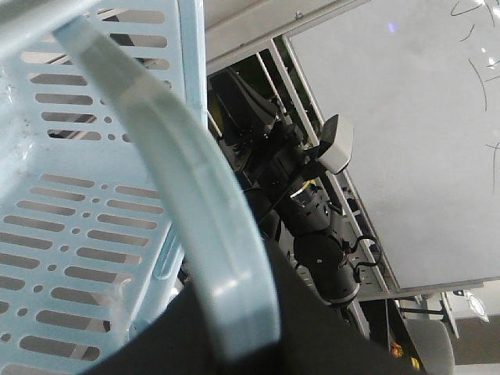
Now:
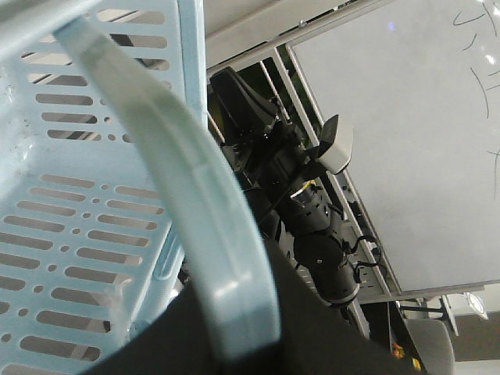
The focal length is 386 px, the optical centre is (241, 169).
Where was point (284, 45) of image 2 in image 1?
[281, 37]
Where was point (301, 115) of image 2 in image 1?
[300, 112]
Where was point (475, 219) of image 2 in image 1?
[474, 215]
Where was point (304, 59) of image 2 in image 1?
[300, 52]
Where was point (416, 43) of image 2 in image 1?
[413, 34]
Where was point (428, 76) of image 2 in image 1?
[426, 68]
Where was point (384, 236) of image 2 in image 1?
[384, 235]
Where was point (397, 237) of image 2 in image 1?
[395, 233]
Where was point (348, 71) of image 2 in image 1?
[345, 63]
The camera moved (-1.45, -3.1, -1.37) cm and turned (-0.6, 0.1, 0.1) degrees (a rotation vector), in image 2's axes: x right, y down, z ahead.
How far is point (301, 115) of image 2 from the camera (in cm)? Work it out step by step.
Match in image 1: (300, 112)
Lens distortion: small
With the camera's turn undone = (300, 112) rotated by (0.6, -0.1, -0.1) degrees = (299, 108)
Disparity in y = 108 − 115 = -7 px, too small to triangulate
Estimated depth ≈ 124.8 cm
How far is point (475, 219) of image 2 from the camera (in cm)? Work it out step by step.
Match in image 1: (474, 215)
Lens distortion: small
With the camera's turn undone = (474, 215) rotated by (0.6, -0.1, -0.1) degrees = (473, 210)
Disparity in y = 210 − 219 = -9 px, too small to triangulate
Estimated depth ≈ 126.2 cm
